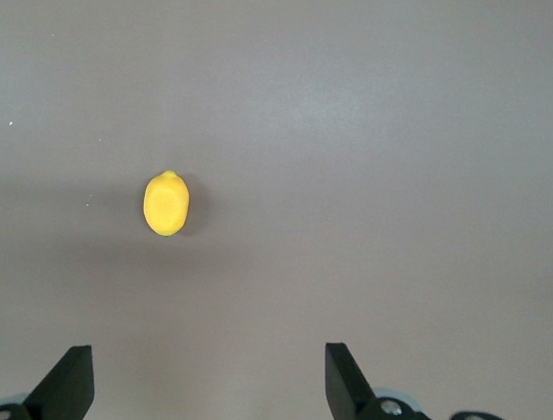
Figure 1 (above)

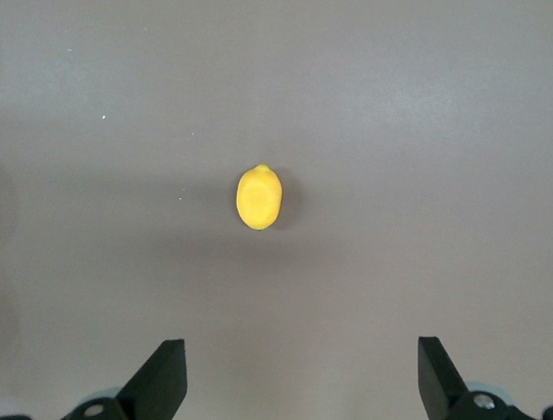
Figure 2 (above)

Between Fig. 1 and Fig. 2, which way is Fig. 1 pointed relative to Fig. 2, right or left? Right
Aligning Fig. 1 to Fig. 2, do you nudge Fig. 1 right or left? Right
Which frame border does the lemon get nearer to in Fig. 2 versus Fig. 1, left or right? Right
